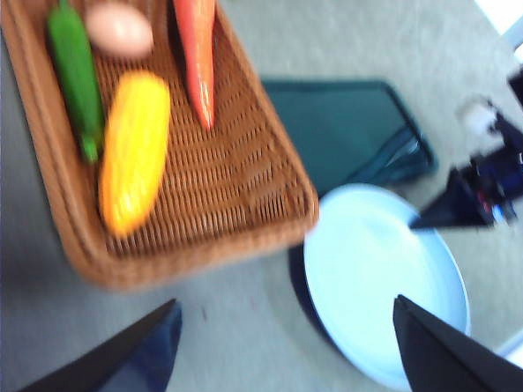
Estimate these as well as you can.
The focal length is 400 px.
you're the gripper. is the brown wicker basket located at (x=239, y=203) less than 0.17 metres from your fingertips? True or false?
false
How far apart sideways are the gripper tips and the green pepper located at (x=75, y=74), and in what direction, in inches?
left by 7.0 inches
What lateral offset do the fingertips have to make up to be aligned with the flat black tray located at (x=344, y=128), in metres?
right by 0.071 metres
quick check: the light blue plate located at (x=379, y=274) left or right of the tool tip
right
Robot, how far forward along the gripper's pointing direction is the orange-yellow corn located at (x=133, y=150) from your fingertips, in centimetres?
19.4 centimetres
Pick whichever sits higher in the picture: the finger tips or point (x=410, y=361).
the finger tips
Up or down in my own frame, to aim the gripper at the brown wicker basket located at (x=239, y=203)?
down
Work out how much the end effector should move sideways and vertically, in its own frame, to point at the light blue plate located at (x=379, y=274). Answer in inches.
right by 3.8 inches, down by 5.5 inches
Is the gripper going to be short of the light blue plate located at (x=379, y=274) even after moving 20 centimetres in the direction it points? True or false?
true
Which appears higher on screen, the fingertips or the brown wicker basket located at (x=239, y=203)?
the brown wicker basket located at (x=239, y=203)
